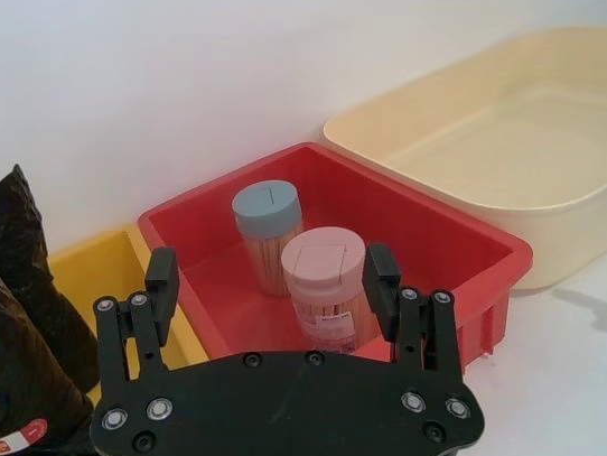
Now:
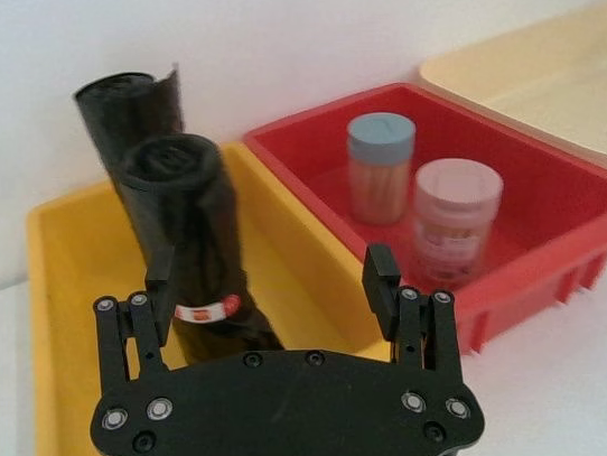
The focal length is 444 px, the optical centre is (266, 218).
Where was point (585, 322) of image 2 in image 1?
[483, 393]
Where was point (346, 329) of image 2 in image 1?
hidden
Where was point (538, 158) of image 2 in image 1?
[423, 214]
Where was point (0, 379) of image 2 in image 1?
out of view
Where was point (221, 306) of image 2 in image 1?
[20, 434]
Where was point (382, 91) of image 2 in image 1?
[286, 153]
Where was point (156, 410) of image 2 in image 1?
on the gripper
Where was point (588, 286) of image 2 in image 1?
[487, 349]
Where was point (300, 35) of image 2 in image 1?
[187, 110]
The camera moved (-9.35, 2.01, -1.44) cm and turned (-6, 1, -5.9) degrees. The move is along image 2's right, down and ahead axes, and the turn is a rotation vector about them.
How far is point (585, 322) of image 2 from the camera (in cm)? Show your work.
In image 1: (483, 393)
Lens distortion: small
With the camera's turn undone = (483, 393) rotated by (6, -1, 5.9) degrees = (450, 360)
Disparity in x = 450 - 585 = -135 px
Pixels from centre = 450 - 266 = 184 px
Depth = (focal length × move right - pixels from centre × move ahead) / disparity = (444 × (-9.35) - 184 × (-1.44)) / (-135) = (-4151.4 - (-264.96)) / (-135) = -3886.44 / (-135) = 28.8 cm
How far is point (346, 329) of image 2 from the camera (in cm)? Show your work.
In image 1: hidden, so can't triangulate
Depth ≈ 28.1 cm
